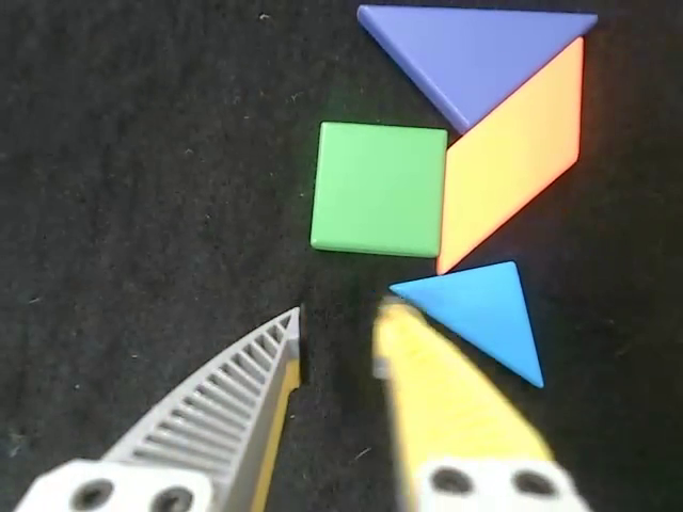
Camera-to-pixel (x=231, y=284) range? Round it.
Around 14 centimetres
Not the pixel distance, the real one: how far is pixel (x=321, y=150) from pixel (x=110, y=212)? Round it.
Around 7 centimetres
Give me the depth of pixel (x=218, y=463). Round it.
Around 8 centimetres
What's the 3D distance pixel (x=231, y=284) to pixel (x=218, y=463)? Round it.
Around 7 centimetres
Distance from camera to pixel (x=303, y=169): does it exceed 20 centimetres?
No
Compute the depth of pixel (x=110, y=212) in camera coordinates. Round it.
Around 15 centimetres
